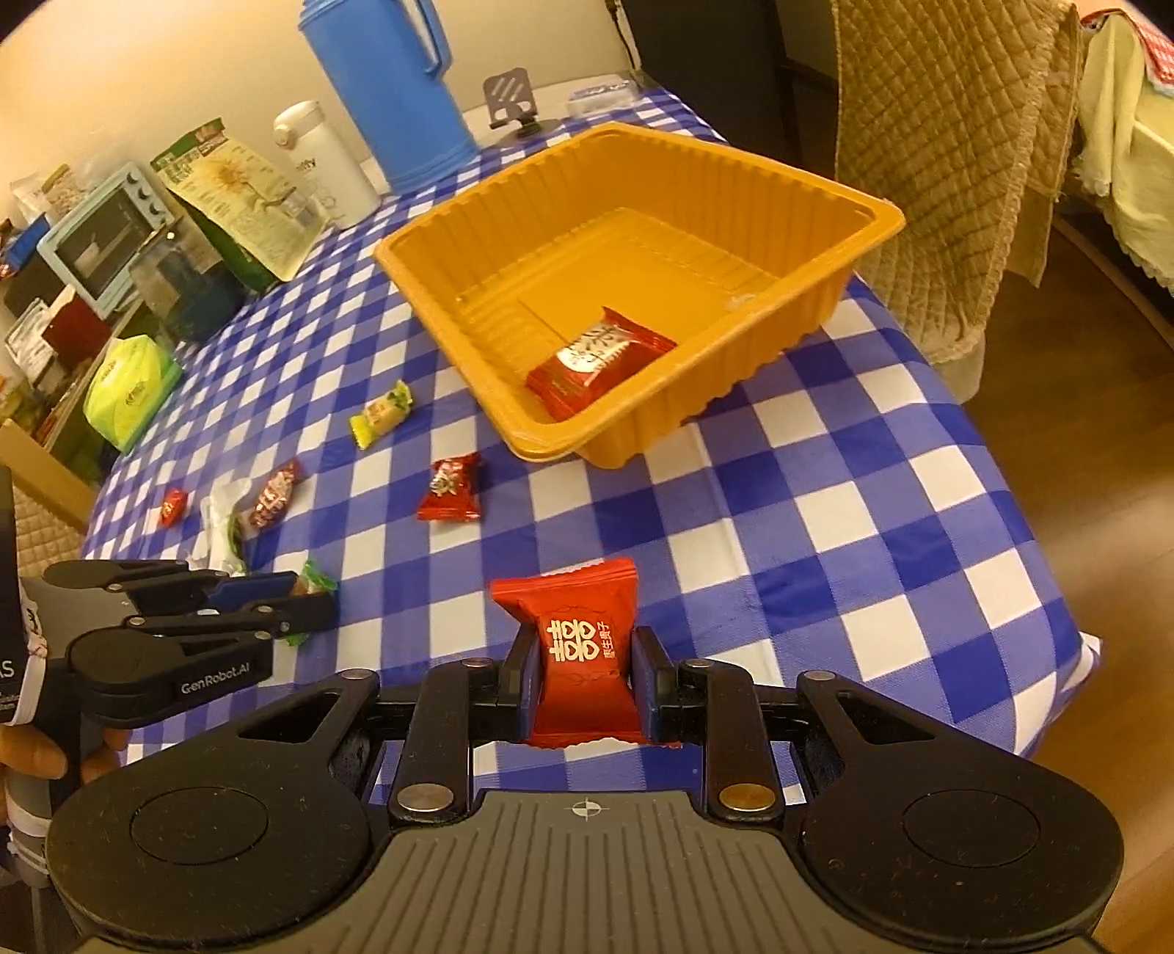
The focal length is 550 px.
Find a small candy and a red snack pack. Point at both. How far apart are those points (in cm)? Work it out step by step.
Small candy: at (450, 498), depth ≈ 26.4 cm
Red snack pack: at (580, 610), depth ≈ 13.4 cm
Gap in the image plane ≈ 7.2 cm
Depth gap = 26.4 − 13.4 = 13.0 cm
Distance = √(gap in the image plane² + depth gap²) = √(7.2² + 13.0²) = 14.9 cm
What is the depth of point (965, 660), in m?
0.163
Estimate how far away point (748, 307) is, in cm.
19.6
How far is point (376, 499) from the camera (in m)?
0.299
